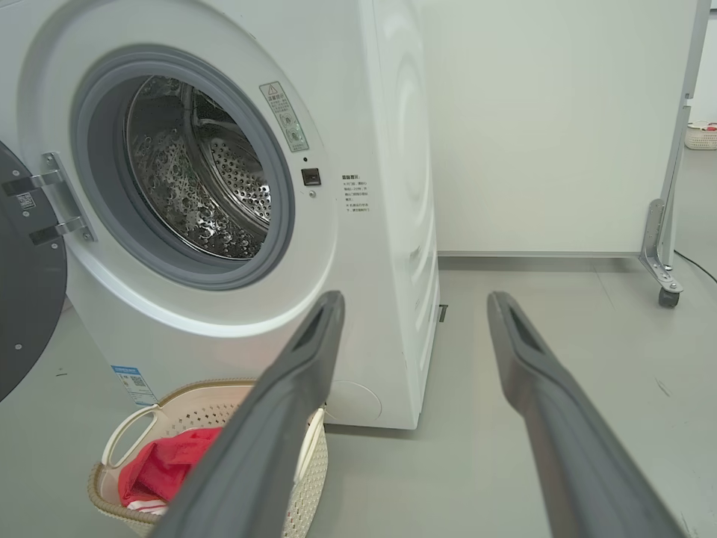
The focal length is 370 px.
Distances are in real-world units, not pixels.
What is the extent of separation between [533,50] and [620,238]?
55.3 centimetres

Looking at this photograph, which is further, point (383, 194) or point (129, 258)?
point (129, 258)

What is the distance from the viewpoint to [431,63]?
944 mm

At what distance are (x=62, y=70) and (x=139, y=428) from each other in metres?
0.588

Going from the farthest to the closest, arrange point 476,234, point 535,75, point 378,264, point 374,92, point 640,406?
point 476,234, point 535,75, point 640,406, point 378,264, point 374,92

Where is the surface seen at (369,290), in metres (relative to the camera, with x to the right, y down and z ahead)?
(0.013, 0.030, 0.509)

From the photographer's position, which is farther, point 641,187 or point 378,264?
point 641,187

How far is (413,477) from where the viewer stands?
57.4cm

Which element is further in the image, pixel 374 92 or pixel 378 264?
pixel 378 264

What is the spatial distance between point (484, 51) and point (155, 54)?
0.746m

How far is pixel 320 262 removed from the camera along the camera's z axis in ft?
1.727

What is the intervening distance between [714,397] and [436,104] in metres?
0.906

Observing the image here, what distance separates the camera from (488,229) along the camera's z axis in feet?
3.549

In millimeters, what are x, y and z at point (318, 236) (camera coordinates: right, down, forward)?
(-55, -43, 510)

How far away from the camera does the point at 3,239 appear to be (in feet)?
1.718

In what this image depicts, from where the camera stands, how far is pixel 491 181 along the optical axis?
40.10 inches

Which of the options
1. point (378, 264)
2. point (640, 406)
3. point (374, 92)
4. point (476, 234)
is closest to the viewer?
point (374, 92)

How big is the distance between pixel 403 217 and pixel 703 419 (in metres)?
0.640

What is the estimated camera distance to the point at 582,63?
83.8 cm

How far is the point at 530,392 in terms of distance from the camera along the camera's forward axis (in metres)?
0.081

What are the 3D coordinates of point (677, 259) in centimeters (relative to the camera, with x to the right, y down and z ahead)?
(100.8, -3.5, 104.9)

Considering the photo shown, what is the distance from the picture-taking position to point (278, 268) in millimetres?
558

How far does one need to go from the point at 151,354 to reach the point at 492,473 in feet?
2.076
